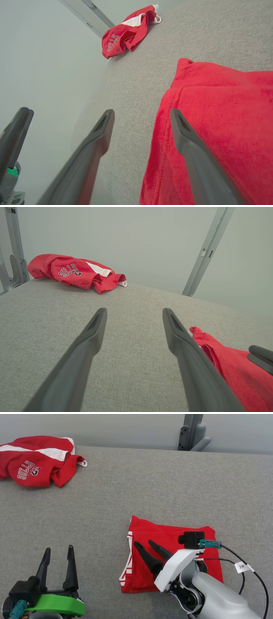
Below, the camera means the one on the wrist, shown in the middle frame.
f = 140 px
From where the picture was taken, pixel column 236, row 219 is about 0.554 m away.
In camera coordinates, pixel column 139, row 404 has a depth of 0.180 m.
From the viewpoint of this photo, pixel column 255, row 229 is 0.568 m away.
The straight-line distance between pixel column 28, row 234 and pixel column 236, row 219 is 0.938 m.
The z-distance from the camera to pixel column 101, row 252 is 0.657 m.
